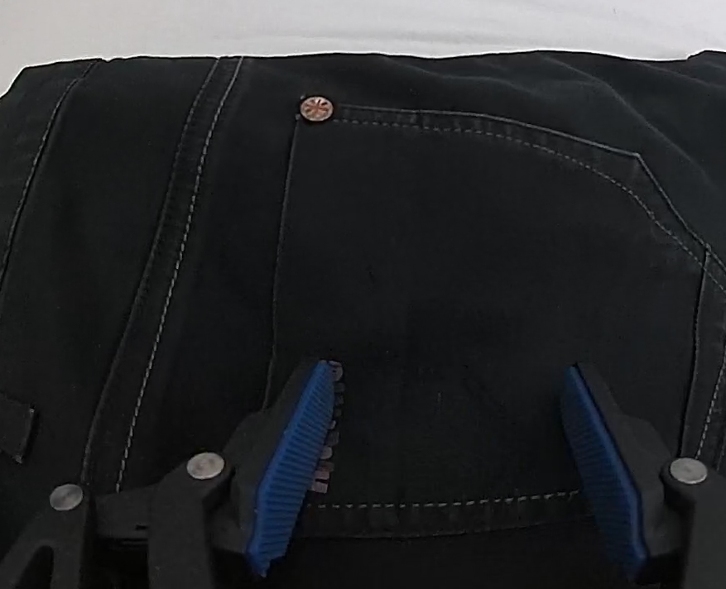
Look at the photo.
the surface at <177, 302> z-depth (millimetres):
135
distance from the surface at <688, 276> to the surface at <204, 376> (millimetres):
141
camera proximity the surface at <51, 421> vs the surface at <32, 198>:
surface at <51, 421>
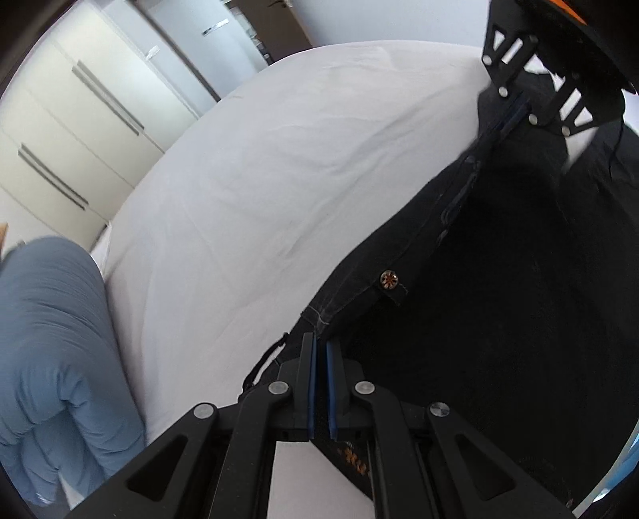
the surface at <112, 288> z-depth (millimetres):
597
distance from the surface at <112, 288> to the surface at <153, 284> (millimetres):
339
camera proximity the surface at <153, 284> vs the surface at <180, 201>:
surface at <153, 284>
